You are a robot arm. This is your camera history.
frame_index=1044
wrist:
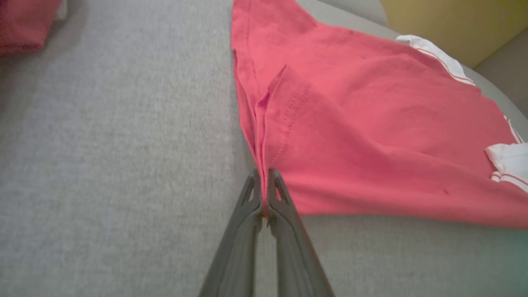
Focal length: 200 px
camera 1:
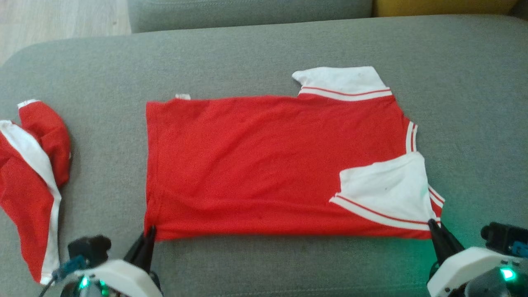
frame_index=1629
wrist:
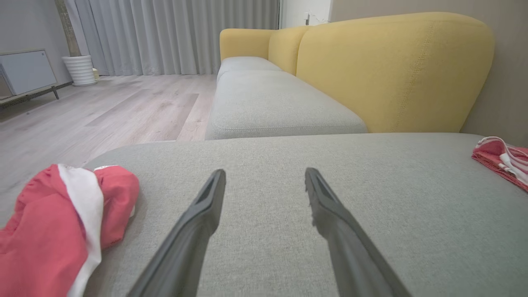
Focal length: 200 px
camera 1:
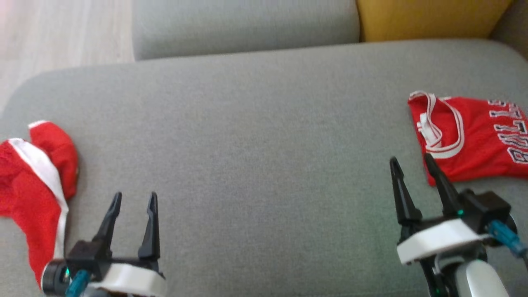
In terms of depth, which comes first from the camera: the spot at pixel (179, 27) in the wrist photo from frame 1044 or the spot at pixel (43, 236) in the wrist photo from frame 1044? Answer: The spot at pixel (43, 236) in the wrist photo from frame 1044
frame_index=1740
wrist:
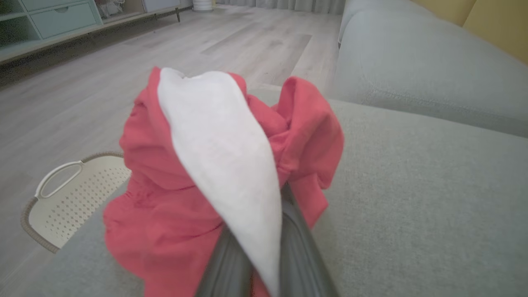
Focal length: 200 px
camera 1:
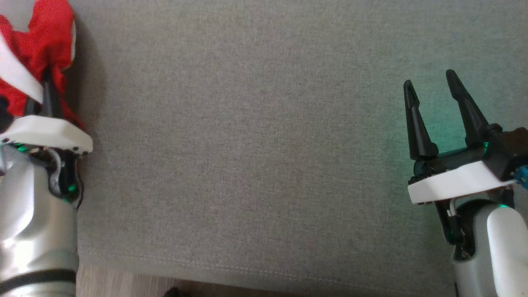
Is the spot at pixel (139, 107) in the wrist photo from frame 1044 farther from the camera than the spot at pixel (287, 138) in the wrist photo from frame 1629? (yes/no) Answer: No
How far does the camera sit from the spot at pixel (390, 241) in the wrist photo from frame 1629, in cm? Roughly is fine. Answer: About 23 cm
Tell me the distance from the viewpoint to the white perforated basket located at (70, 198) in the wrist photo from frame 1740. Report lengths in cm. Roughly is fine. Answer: About 49 cm
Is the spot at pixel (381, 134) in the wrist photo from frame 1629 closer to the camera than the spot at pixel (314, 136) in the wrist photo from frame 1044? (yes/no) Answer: No
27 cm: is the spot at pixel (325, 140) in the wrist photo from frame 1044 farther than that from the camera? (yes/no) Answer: No
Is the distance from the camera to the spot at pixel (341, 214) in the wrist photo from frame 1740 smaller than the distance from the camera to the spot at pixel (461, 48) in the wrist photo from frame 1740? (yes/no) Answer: Yes
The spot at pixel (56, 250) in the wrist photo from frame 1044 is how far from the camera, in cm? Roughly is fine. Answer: About 9 cm
